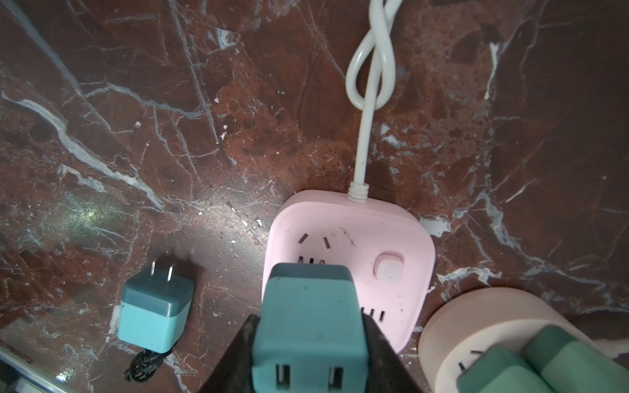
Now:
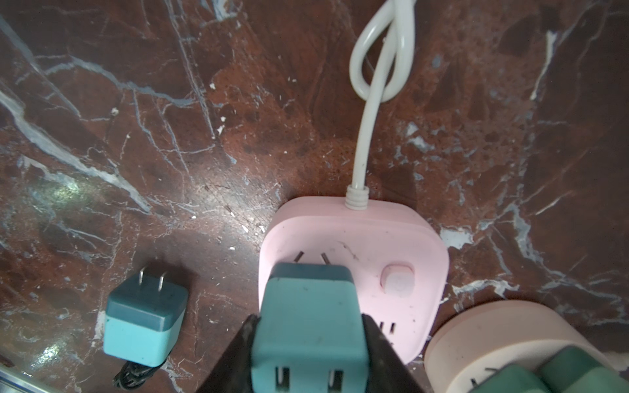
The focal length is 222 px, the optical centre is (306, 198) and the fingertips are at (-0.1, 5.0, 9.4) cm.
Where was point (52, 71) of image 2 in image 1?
[91, 94]
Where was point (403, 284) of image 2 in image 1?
[393, 272]
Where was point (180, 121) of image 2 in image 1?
[190, 130]
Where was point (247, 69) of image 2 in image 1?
[244, 85]
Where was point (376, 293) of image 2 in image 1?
[369, 280]
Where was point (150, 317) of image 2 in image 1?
[159, 303]
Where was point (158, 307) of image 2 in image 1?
[166, 294]
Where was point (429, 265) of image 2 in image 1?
[417, 255]
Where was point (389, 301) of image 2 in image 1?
[380, 289]
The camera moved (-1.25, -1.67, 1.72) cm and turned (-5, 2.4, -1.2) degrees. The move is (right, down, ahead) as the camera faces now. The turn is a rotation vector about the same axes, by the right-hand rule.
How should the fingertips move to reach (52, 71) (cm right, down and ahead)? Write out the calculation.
In image 1: (91, 94)
Lens distortion: small
With the camera's turn undone = (91, 94) rotated by (5, -2.4, 1.2) degrees = (64, 59)
Parallax in x = 64 - 52 = 12 px
Pixels from centre = 64 - 306 = -242 px
Depth = (focal length × move right - pixels from centre × move ahead) / parallax = (222 × (-1.25) - (-242) × 1.72) / 12 = (-277.5 - (-416.24)) / 12 = 138.74 / 12 = 11.6 cm
Right of the camera ≈ -13.3 cm
Down from the camera ≈ -6.3 cm
Offset = (right, down, depth) - fingertips = (-13.3, -6.3, 11.6) - (-0.1, 5.0, 9.4) = (-13.2, -11.3, 2.2) cm
Would closing now pinch that exact spot? no
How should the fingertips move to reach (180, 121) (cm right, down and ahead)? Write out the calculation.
In image 1: (190, 130)
Lens distortion: small
With the camera's turn undone = (190, 130) rotated by (5, -2.4, 1.2) degrees = (176, 104)
Parallax in y = 104 - 121 = -17 px
Pixels from centre = 104 - 198 = -94 px
Depth = (focal length × move down - pixels from centre × move ahead) / parallax = (222 × (-1.67) - (-94) × 1.72) / (-17) = (-370.74 - (-161.68)) / (-17) = -209.06 / (-17) = 12.3 cm
Right of the camera ≈ -7.0 cm
Down from the camera ≈ -4.0 cm
Offset = (right, down, depth) - fingertips = (-7.0, -4.0, 12.3) - (-0.1, 5.0, 9.4) = (-6.9, -9.0, 2.9) cm
Would closing now pinch that exact spot? no
